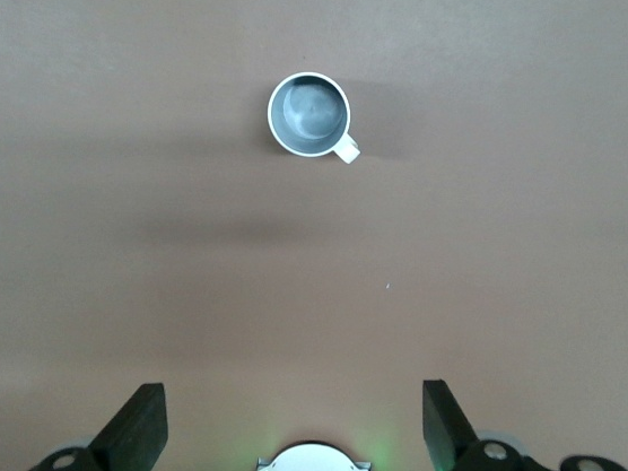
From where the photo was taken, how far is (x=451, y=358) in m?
0.636

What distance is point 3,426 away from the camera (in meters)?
0.733

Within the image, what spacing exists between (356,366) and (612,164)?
0.435 metres

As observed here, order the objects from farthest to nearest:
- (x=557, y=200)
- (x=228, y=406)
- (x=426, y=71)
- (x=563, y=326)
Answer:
(x=228, y=406), (x=563, y=326), (x=557, y=200), (x=426, y=71)

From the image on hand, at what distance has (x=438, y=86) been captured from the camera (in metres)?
0.509

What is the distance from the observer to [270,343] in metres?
0.645

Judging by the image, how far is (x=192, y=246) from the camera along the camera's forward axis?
0.599 m

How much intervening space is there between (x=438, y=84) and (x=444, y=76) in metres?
0.011

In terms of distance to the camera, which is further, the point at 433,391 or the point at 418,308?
the point at 418,308

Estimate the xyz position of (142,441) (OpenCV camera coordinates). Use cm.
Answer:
(-5.2, 6.2, 13.3)

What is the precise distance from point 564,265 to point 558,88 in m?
0.232

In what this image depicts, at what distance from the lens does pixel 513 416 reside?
2.183ft

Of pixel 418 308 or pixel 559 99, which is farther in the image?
pixel 418 308

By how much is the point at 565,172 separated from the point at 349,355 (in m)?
0.381

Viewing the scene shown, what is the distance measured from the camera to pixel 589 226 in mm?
555

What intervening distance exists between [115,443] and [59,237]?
57.6 centimetres

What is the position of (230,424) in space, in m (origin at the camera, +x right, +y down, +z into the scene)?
(-0.132, 0.301, 0.702)

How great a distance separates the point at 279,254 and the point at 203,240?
0.341 ft

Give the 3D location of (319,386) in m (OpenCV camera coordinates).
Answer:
(0.008, 0.230, 0.667)

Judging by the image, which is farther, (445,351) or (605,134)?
(445,351)

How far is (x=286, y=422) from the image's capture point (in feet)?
2.279

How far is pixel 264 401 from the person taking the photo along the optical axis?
68.3 centimetres

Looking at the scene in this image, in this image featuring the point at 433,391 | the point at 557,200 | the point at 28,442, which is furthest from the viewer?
the point at 28,442
